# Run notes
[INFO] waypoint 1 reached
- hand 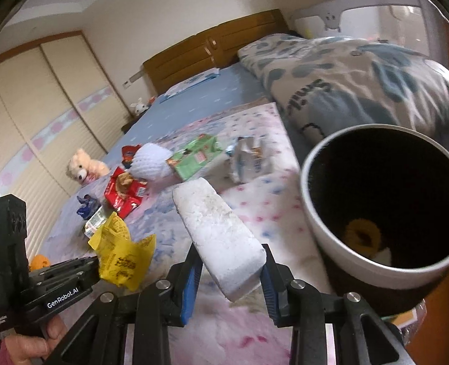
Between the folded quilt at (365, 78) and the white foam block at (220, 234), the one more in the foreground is the white foam block.
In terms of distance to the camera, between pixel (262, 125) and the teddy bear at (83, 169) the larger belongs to the teddy bear at (83, 169).
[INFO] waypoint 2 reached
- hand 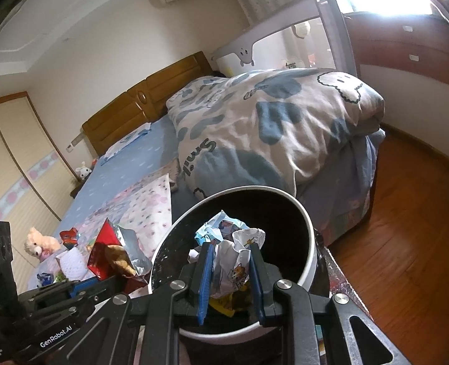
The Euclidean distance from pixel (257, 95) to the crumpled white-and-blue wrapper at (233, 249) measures 48cm.
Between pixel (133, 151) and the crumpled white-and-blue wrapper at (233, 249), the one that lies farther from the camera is pixel (133, 151).
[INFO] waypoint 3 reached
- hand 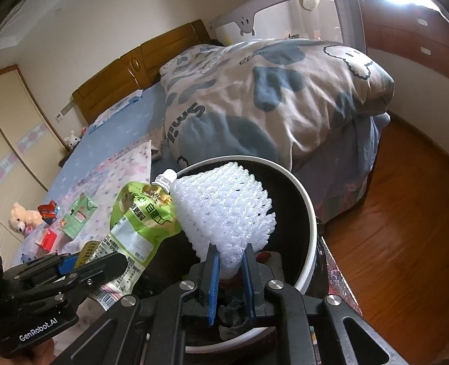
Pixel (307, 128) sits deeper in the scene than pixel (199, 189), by 18cm.
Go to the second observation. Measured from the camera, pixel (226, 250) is 11cm away.
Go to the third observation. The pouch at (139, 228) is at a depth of 15cm.
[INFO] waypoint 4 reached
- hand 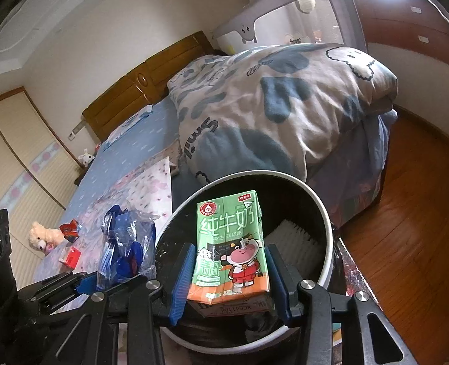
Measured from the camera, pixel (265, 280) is 8cm away.
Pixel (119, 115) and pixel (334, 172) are 235cm apart.
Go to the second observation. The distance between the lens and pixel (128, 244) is 15cm.
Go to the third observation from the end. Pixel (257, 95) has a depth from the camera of 49cm.
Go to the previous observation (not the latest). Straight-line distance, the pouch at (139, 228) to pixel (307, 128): 28cm.
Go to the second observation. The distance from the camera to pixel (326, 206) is 49cm.
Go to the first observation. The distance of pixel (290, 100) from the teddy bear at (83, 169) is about 73cm.
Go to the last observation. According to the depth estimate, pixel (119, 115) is 200cm from the camera.
